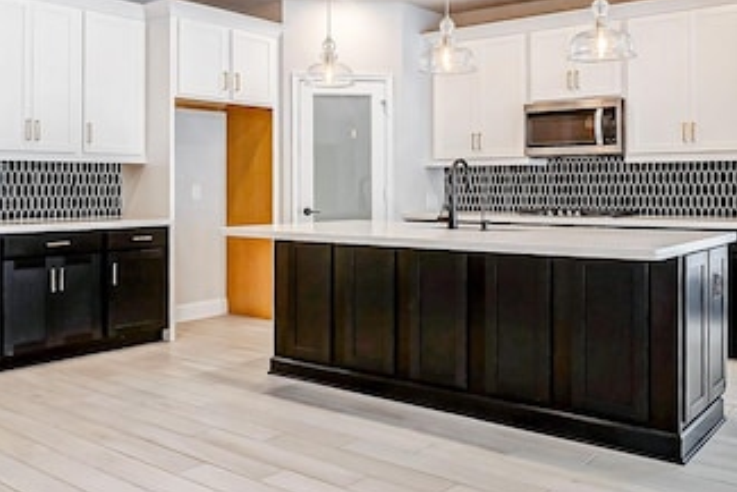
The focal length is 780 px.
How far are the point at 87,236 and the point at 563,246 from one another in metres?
3.37

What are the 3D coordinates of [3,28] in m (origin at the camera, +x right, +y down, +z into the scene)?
(-2.39, -1.43, 5.03)

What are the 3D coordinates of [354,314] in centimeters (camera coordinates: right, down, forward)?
(-7, 36, 429)

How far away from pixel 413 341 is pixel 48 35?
3345 mm

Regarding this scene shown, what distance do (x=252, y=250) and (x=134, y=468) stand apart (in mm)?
3748

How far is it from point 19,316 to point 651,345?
3750 millimetres

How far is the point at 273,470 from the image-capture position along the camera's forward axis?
10.5 feet

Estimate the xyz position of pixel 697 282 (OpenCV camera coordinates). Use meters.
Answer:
(1.44, 0.15, 3.41)

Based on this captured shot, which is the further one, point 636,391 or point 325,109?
point 325,109

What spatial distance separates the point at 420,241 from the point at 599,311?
92 cm

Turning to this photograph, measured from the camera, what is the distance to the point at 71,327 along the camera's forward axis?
524 cm

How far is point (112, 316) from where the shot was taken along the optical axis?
18.0 feet

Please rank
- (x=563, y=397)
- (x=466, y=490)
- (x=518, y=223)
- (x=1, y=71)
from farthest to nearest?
(x=518, y=223) > (x=1, y=71) > (x=563, y=397) > (x=466, y=490)

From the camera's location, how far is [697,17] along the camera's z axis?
5412 millimetres

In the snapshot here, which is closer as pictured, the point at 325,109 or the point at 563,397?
the point at 563,397

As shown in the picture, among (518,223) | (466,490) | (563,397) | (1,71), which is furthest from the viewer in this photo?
(518,223)

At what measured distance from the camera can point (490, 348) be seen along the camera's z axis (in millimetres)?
3751

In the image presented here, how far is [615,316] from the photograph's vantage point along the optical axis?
3.35 meters

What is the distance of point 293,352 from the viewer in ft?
15.1

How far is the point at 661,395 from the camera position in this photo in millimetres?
3247

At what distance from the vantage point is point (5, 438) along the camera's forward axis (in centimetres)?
361

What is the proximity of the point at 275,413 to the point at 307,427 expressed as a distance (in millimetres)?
291

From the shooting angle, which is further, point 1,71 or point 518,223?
point 518,223
